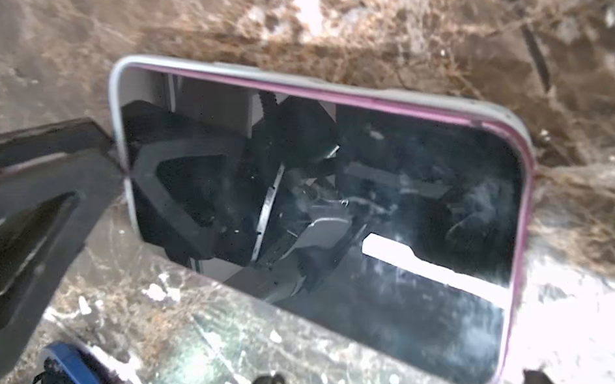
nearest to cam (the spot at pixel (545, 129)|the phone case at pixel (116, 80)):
the spot at pixel (545, 129)
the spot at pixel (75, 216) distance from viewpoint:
182 millimetres
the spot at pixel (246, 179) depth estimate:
155 millimetres
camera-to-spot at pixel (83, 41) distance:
196 millimetres
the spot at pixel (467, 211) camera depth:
110 millimetres
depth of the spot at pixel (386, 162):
120 millimetres
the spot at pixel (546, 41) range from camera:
94 millimetres
